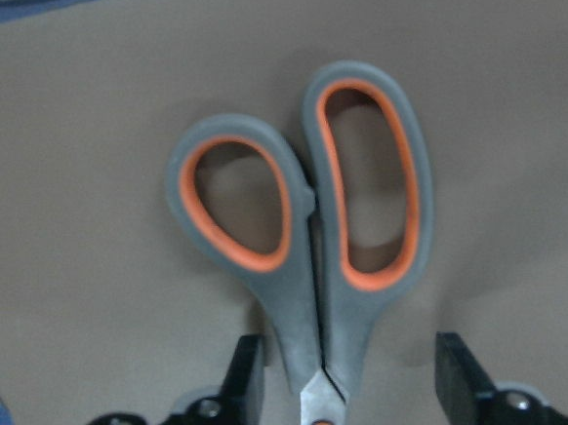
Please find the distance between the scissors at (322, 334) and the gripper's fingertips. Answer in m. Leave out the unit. 0.020
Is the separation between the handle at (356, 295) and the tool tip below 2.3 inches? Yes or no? yes
